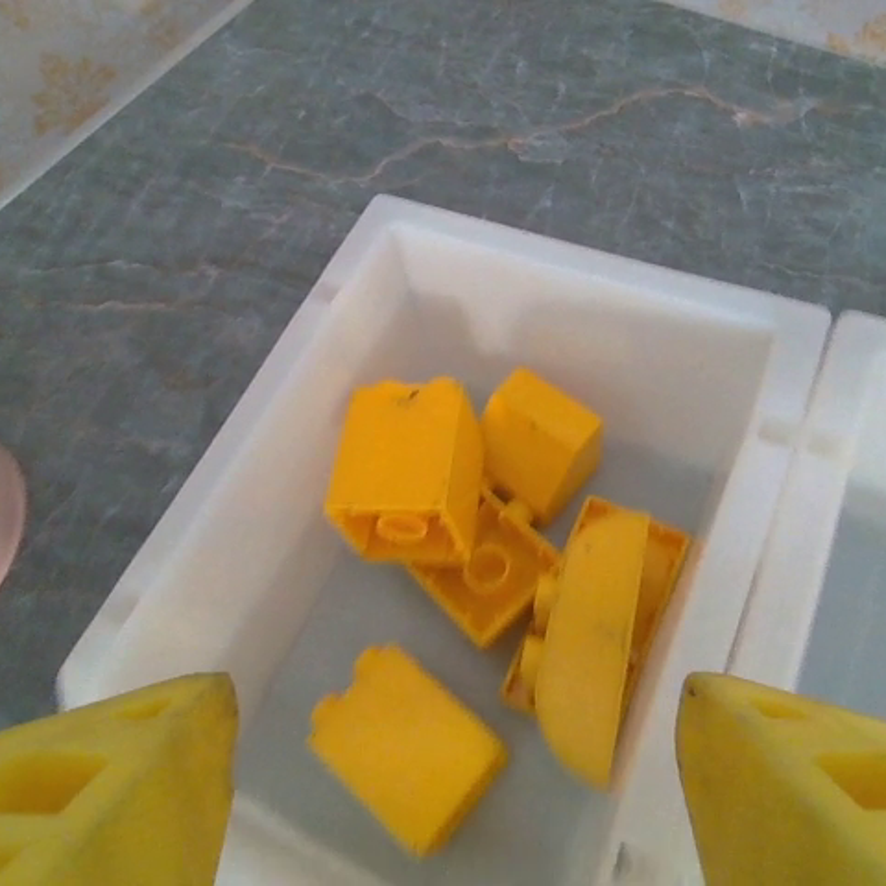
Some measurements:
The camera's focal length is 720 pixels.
(1) Which would a vertical shutter slit moving right-to-left across the frame expose last, the yellow lego at pixel <397, 739> or the yellow brick at pixel <541, 432>?
Solution: the yellow lego
(2) With the camera looking straight north, which compass direction, east or west, leads from the yellow brick at pixel <541, 432> toward the yellow lego at pixel <397, 739>?
Solution: west
(3) Taking the top-left corner as the origin, which would have the minimum y pixel coordinate, the yellow lego at pixel <397, 739> or the yellow brick at pixel <541, 432>?
Solution: the yellow brick
